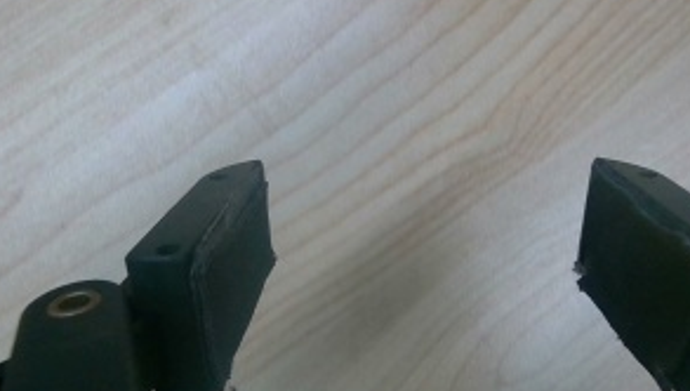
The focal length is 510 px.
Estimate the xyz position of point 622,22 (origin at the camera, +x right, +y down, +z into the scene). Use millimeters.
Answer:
(90, -56, 157)

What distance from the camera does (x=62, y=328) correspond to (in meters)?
0.070

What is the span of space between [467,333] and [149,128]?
0.112 metres

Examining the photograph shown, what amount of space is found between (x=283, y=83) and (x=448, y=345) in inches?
3.64

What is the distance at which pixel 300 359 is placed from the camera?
0.481 ft

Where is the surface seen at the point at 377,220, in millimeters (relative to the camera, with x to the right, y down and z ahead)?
(10, 7, 151)

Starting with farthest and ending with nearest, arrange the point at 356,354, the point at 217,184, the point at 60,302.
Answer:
1. the point at 356,354
2. the point at 217,184
3. the point at 60,302

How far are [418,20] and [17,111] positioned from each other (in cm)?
12.3

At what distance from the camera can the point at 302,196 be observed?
15.3cm

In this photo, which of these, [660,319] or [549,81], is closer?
[660,319]

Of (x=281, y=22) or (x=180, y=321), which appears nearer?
(x=180, y=321)

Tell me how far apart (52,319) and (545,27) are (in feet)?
0.497

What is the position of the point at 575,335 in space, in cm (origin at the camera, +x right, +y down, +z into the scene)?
(6.9, 4.2, 14.4)

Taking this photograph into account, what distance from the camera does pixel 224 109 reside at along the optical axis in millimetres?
158

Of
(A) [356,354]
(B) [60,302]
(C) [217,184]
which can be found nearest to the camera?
(B) [60,302]

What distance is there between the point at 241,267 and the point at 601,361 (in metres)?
0.113

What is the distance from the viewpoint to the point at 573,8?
15.8cm

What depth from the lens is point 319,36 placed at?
0.160 meters

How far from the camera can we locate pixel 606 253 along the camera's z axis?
9.4 centimetres

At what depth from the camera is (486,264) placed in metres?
0.148

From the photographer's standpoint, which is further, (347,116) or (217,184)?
(347,116)

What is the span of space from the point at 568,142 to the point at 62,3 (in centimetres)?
16.1

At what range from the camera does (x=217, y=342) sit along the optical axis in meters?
0.081
